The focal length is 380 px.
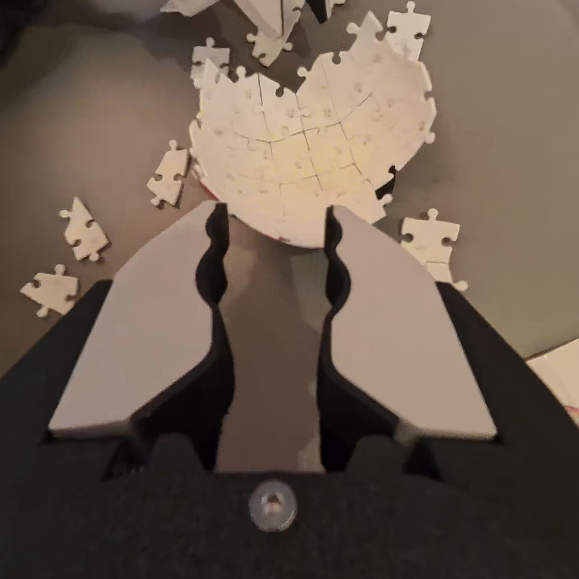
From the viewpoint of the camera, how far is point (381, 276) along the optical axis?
0.095 meters

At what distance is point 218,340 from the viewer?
0.078 m

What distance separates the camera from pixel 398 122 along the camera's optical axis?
7.98 inches

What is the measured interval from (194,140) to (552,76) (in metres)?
0.229

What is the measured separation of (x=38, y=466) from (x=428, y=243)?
0.693 feet

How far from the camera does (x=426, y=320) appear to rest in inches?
3.33

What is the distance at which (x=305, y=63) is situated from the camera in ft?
0.824

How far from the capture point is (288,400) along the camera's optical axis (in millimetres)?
227

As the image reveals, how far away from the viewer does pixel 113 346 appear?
7.6cm

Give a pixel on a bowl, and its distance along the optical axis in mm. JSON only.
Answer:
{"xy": [307, 150], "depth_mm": 221}

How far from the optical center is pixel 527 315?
0.721ft

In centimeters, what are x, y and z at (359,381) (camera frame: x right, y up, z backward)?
(1.3, -1.6, -7.3)

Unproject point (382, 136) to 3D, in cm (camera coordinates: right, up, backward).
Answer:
(5.3, 8.8, -21.0)

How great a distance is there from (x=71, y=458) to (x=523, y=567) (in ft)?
0.199
